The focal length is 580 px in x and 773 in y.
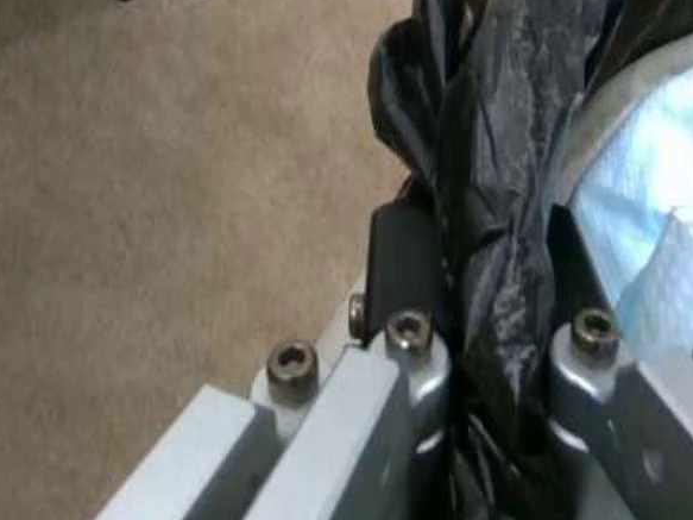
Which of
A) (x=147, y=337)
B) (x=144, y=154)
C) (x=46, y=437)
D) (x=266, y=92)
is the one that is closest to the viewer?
(x=46, y=437)

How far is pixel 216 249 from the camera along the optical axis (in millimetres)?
606

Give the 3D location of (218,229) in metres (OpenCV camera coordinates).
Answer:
(-0.130, -0.025, 0.615)

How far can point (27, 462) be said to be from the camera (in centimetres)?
47.5

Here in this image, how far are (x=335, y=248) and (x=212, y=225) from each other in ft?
0.459

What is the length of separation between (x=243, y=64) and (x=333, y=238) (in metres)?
0.195

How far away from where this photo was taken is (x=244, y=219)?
0.633 metres

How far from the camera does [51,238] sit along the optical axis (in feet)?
1.766

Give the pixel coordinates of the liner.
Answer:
[508, 124]

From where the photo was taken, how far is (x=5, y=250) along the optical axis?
518mm

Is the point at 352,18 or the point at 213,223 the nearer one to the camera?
the point at 213,223

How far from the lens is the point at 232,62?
0.701m

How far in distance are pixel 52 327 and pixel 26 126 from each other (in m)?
0.152

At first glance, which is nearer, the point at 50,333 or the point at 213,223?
the point at 50,333

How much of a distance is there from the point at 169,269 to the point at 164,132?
0.120m

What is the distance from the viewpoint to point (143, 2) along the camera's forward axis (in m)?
0.672

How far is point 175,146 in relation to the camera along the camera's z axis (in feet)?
2.051

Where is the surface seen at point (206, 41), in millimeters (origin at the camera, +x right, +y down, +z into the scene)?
(-164, -195, 694)
